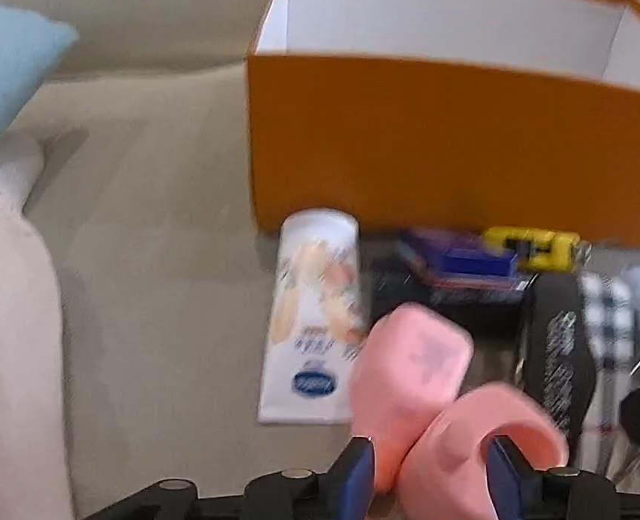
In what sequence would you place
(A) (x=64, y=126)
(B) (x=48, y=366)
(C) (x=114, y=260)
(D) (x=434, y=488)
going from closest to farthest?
(D) (x=434, y=488) < (B) (x=48, y=366) < (C) (x=114, y=260) < (A) (x=64, y=126)

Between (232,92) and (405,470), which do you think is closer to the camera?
(405,470)

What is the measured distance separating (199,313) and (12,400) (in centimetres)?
11.9

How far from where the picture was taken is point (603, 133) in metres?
0.261

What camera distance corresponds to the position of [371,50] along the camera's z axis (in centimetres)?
44.3

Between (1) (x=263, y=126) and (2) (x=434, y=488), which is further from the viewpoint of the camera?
(1) (x=263, y=126)

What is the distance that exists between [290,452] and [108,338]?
0.419ft

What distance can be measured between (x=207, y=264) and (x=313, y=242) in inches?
2.94

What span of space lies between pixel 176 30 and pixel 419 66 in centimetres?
36.5

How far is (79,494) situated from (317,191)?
201mm

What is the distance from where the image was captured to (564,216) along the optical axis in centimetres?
30.0

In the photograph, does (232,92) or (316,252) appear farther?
(232,92)

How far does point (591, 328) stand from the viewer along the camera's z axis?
0.247 metres

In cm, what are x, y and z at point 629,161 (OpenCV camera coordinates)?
(16.9, -6.0, 27.1)

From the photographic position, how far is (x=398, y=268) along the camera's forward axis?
0.284 metres

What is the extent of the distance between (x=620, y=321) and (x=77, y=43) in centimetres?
56.6

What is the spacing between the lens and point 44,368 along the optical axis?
26.2 cm

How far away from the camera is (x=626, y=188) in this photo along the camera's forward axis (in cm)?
28.4

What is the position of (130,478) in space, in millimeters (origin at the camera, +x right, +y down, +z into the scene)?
(-97, 102, 244)

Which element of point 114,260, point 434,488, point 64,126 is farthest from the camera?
point 64,126

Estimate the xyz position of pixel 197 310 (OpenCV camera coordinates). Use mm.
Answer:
(-71, 28, 313)

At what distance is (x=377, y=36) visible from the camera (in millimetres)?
435

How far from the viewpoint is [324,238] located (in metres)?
0.305
